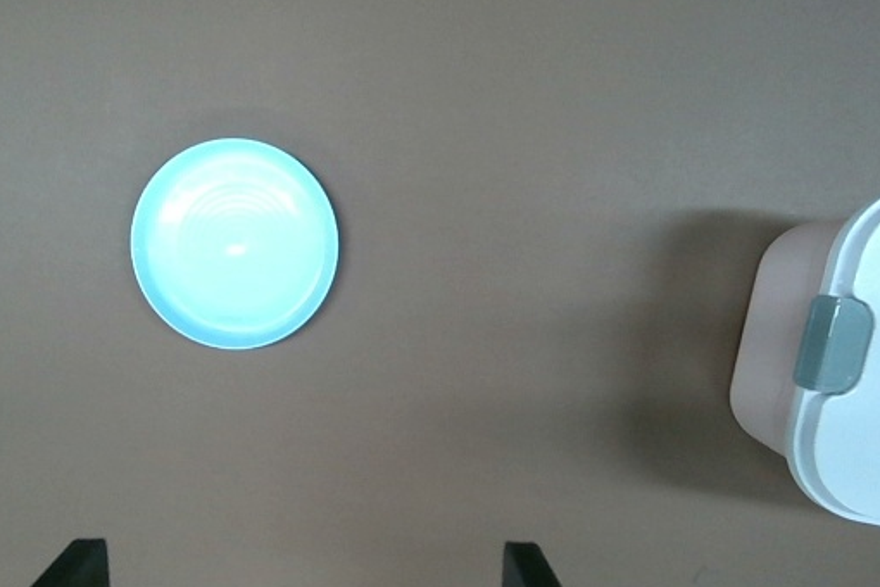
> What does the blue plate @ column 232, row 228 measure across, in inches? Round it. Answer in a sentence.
The true width of the blue plate @ column 232, row 228 is 7 inches.
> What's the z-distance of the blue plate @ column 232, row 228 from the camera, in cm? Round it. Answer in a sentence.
The blue plate @ column 232, row 228 is at a depth of 60 centimeters.
